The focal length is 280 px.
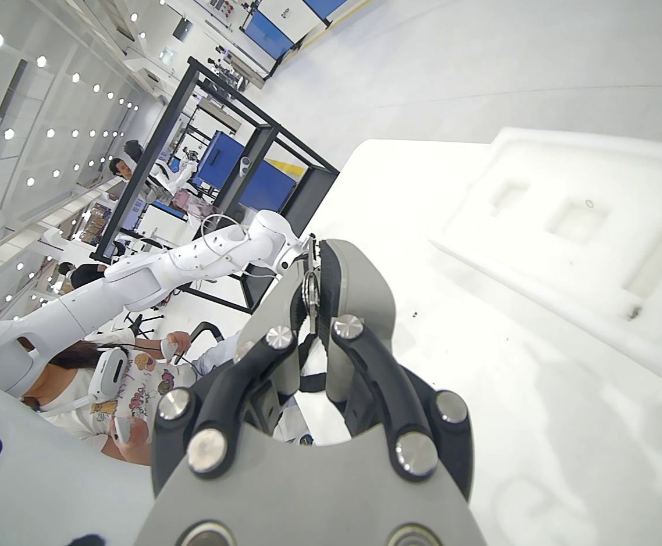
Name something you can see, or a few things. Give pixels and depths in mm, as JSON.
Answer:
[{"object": "key", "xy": [309, 294], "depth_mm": 113}]

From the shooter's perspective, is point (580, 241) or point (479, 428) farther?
point (479, 428)

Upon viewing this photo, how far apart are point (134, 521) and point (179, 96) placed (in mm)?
1086

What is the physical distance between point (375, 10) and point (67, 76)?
4.523m

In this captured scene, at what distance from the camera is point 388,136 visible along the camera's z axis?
1626mm

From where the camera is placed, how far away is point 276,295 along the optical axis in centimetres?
10.8

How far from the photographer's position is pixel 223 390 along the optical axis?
0.230ft

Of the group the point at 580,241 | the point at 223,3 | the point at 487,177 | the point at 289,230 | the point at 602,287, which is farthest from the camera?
the point at 223,3

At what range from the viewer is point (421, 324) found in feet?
1.412

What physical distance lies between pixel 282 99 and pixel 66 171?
4098 mm

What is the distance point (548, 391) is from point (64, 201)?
6.609 m

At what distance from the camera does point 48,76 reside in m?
3.277

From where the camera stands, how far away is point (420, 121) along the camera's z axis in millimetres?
1470

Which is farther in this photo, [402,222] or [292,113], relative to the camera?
[292,113]

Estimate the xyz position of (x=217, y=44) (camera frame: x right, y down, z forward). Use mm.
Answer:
(-1967, -3934, 4371)

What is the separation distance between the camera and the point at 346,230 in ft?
2.178

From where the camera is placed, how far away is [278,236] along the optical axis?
522 millimetres

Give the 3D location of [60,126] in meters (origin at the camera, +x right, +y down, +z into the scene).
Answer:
(-4.325, -2.330, 3.927)
